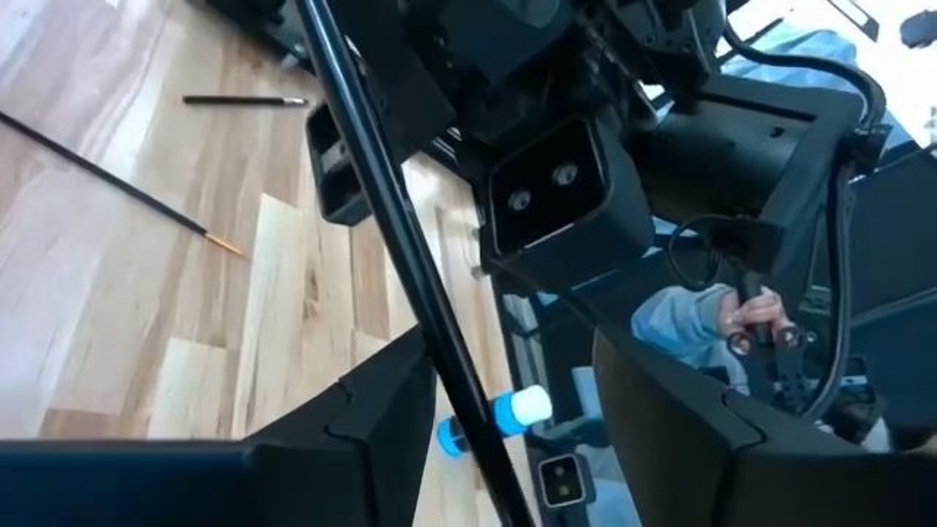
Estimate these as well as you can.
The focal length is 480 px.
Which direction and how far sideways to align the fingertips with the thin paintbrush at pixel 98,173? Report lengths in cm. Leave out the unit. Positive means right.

-24.1

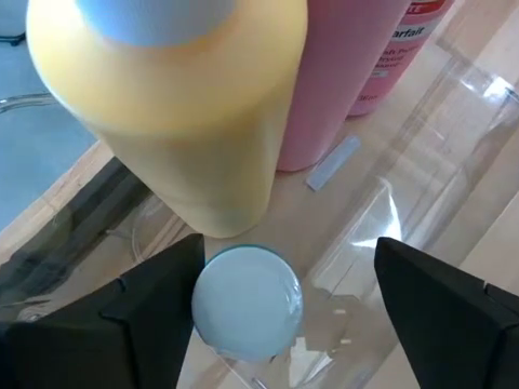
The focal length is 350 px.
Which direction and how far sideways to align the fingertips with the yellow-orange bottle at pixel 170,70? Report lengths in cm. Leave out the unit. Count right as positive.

-2.3

